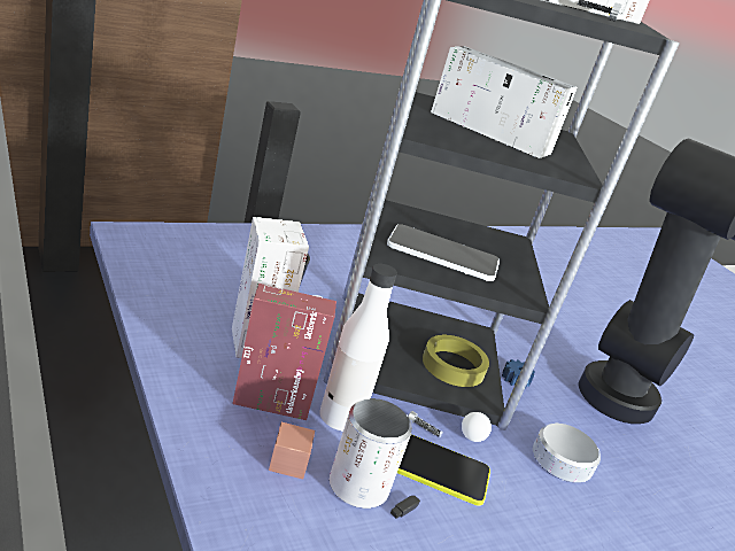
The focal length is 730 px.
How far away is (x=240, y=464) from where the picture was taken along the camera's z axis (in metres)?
0.86

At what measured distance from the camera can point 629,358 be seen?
111.6cm

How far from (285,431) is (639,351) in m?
0.56

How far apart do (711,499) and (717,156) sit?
473 millimetres

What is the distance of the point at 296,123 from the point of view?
216.8 centimetres

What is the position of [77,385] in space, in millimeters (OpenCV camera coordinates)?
(-786, 298, 1937)

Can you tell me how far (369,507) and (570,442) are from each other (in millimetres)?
317

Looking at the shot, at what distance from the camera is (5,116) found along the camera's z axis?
86.62 inches

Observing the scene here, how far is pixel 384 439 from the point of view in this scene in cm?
79.9

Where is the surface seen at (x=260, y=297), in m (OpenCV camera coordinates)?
(-0.130, 0.027, 0.875)

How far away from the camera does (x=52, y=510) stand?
1.270 ft

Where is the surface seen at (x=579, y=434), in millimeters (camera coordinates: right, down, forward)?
(292, 220, 1026)

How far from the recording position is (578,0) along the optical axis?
0.86m

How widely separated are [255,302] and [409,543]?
329 millimetres

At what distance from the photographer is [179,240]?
4.227ft

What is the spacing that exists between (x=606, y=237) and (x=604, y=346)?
2.480 feet

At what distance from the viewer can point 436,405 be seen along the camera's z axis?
104.7 centimetres

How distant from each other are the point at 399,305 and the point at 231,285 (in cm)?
28.5
